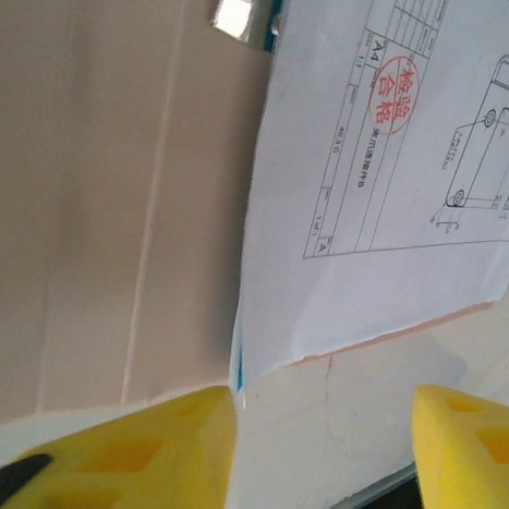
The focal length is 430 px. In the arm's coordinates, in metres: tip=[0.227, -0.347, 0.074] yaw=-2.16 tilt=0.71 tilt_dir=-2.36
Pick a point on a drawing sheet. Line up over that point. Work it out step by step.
Drawing sheet: at (425, 113)
Going straight down, the gripper lands at: (201, 284)
Error right in the picture ≈ 0.095 m
Error up in the picture ≈ 0.034 m
Picture right, in the arm's axes = (cos(yaw), sin(yaw)) = (cos(-2.16), sin(-2.16)) = (-0.556, -0.831)
Picture up, in the arm's axes = (-sin(yaw), cos(yaw)) = (0.831, -0.556)
Move = error right × picture right + error up × picture up = 0.095 × (-0.556, -0.831) + 0.034 × (0.831, -0.556) = (-0.025, -0.098) m
Target = tip + move = (0.227, -0.347) + (-0.025, -0.098) = (0.202, -0.445) m
Length of the move = √((-0.025)² + (-0.098)²) = 0.101 m
Already lined up (within 0.02 m)? 0.101 ≥ 0.02, so no
